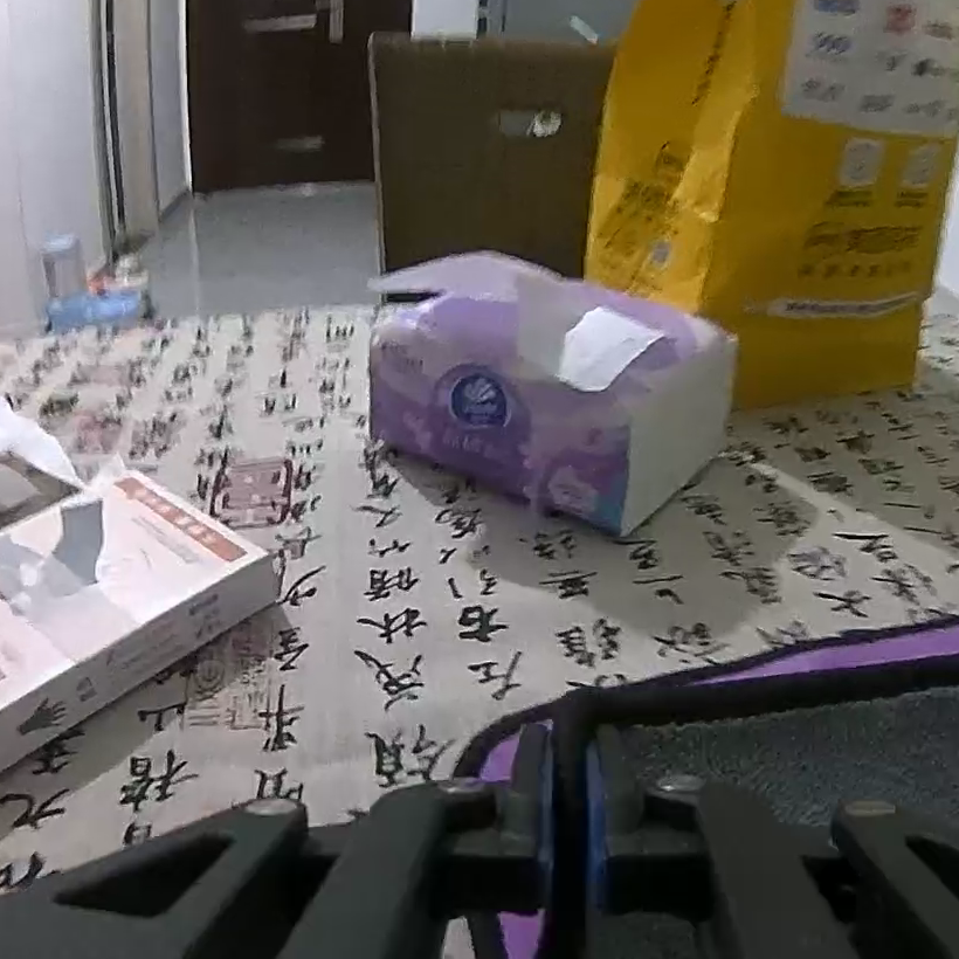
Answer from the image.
Give me the longest visible dimension of the box located at (x=572, y=397).
a: 34.2cm b: 16.1cm c: 72.7cm d: 7.6cm
b
How far back from the lens is the yellow paper bag located at (x=799, y=49)?
a: 33.6cm b: 52.2cm
a
What would you say the width of the box located at (x=572, y=397) is?
a: 2.3cm b: 4.5cm c: 9.1cm
c
